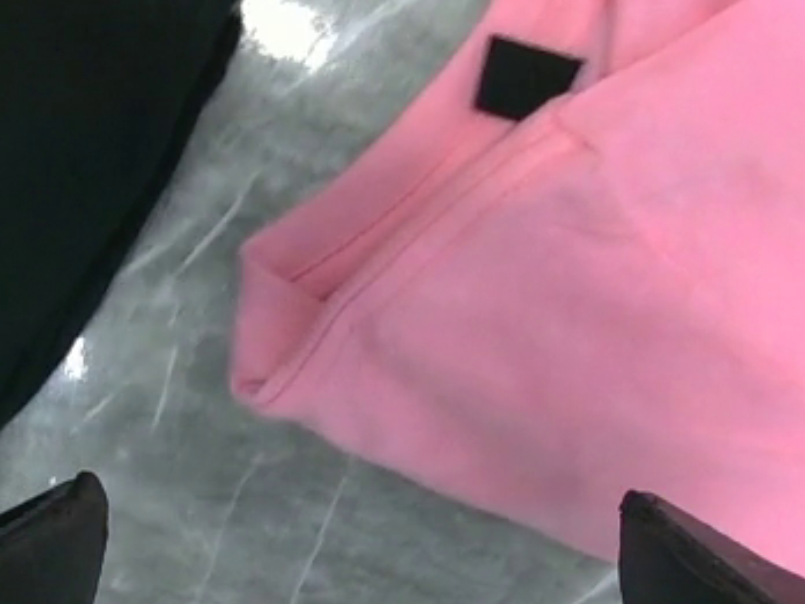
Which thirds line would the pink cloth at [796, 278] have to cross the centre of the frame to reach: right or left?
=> left
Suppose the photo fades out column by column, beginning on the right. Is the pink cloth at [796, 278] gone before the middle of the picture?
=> yes
